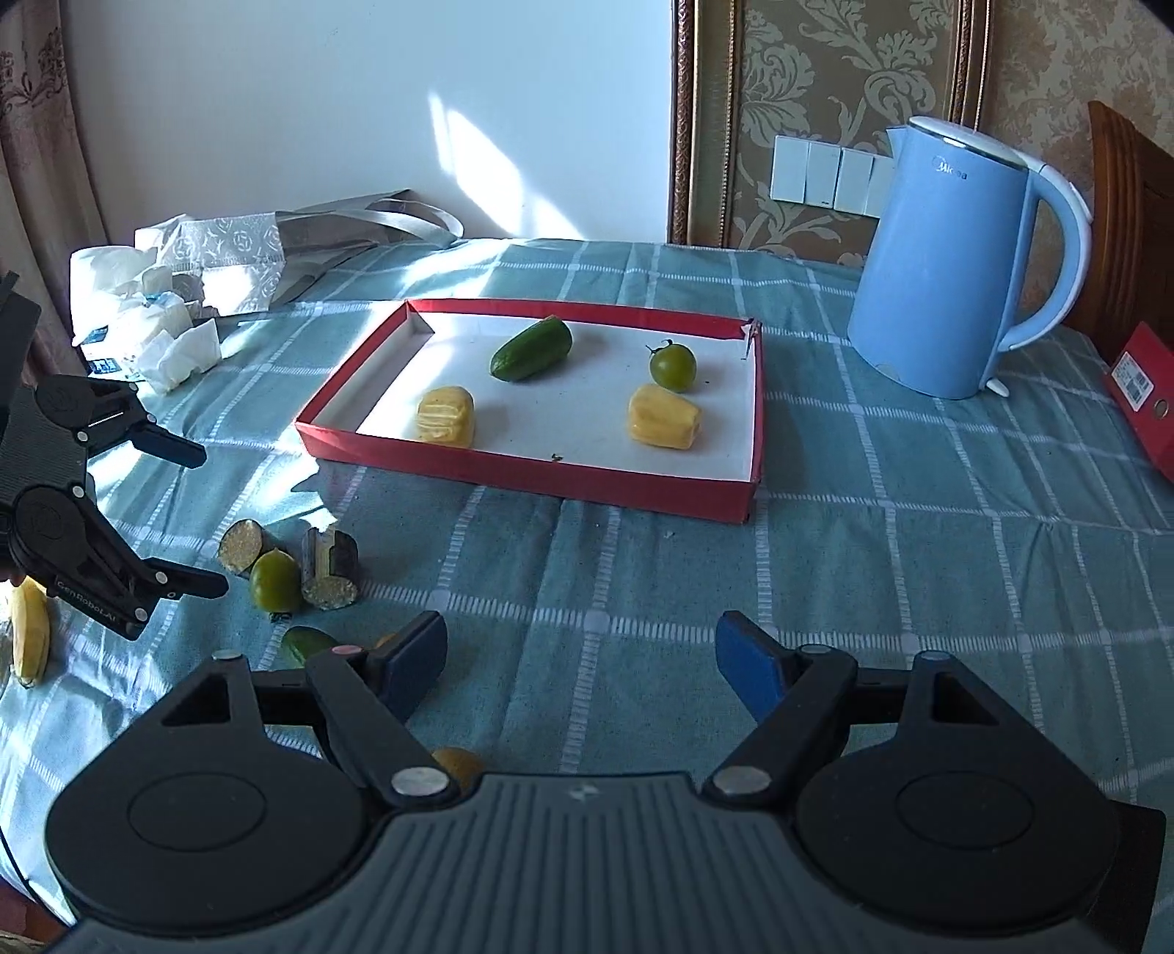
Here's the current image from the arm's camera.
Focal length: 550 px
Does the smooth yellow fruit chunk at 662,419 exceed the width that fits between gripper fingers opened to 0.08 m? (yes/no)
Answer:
No.
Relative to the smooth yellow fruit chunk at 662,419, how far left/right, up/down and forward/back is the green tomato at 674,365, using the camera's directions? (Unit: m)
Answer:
0.015 to the right, 0.044 up, 0.036 forward
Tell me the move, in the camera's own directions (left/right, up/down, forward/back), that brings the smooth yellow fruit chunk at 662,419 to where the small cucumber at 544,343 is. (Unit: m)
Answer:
0.081 to the left, 0.067 up, 0.059 forward
